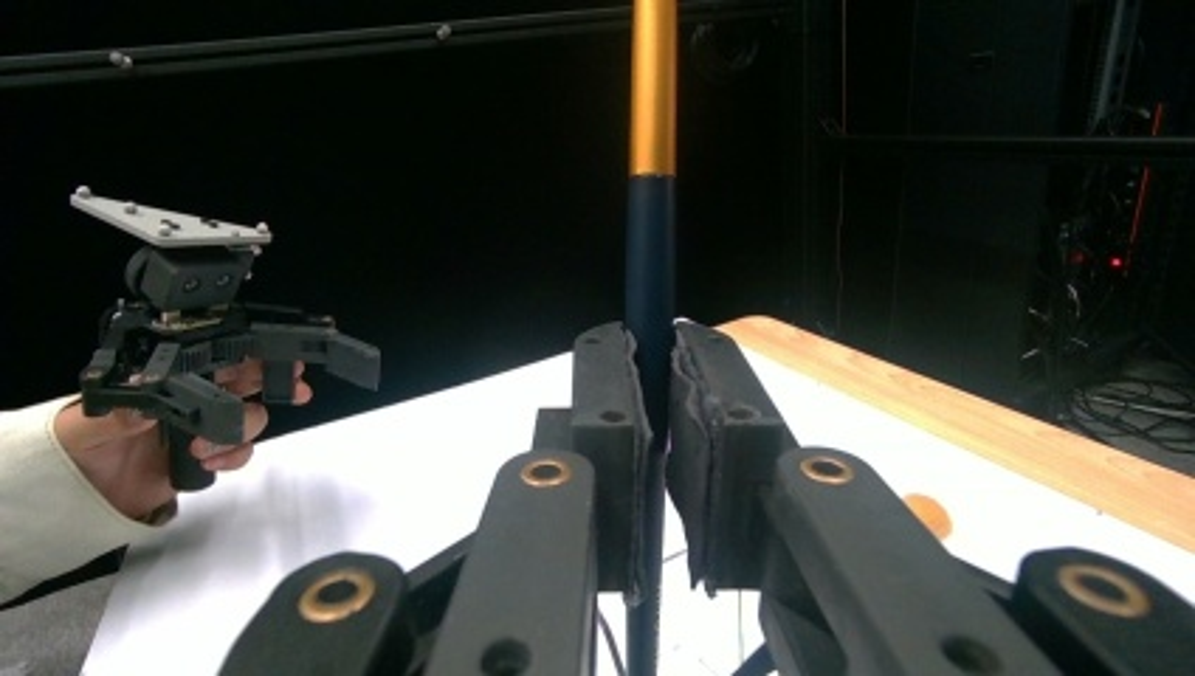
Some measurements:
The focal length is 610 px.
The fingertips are 19.1 centimeters off the table.
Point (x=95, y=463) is 8.2 centimeters above the table.
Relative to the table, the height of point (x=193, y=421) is 12.1 centimeters.
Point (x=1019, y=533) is 0.0 centimeters above the table.
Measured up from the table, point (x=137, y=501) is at 4.6 centimeters.
